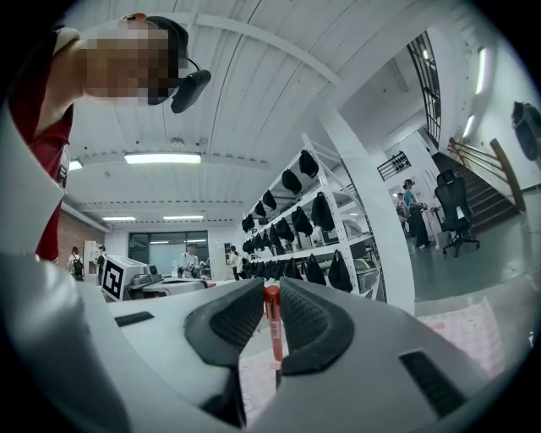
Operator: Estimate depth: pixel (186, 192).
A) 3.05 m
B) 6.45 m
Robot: A
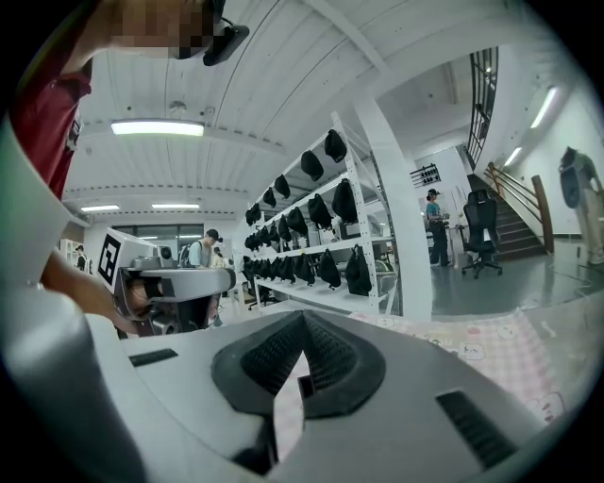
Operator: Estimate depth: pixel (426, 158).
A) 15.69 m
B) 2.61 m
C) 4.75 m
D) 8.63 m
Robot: C
